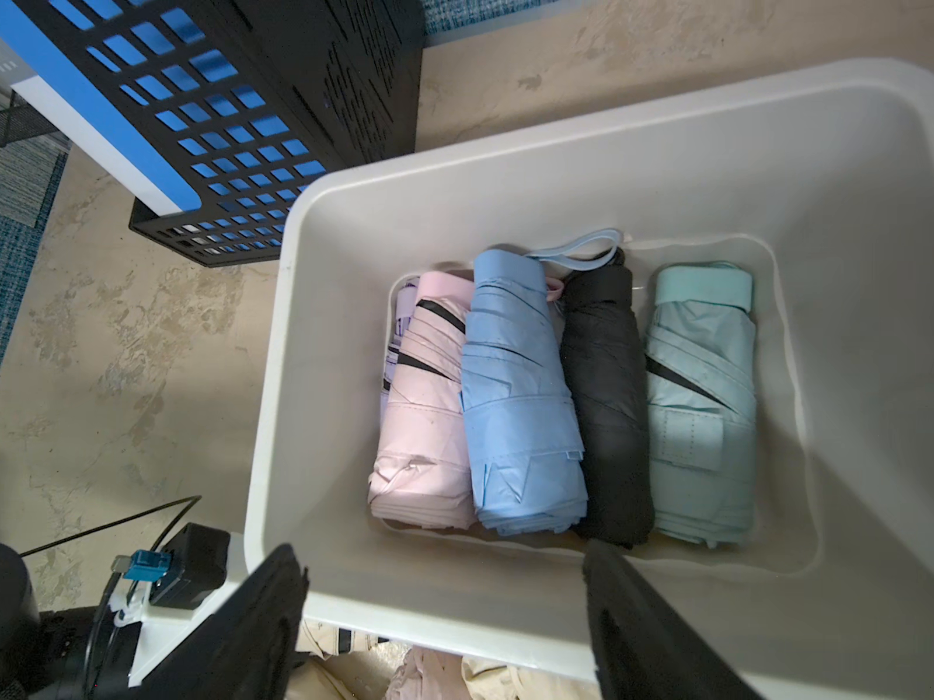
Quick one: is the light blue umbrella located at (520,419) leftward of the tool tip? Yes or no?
No
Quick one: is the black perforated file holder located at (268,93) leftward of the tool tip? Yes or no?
Yes
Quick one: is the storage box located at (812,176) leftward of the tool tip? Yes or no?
No
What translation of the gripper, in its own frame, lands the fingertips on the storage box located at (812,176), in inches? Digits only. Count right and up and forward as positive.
[7.1, 2.8, 5.7]
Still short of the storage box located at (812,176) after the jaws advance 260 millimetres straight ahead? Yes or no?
No
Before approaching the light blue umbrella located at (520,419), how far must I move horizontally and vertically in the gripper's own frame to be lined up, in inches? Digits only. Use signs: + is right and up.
[1.6, -1.6]
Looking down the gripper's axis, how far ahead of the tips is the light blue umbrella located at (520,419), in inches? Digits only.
4.4
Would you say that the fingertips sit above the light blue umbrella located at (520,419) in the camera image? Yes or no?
No
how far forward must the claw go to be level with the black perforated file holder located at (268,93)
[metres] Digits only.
0.197
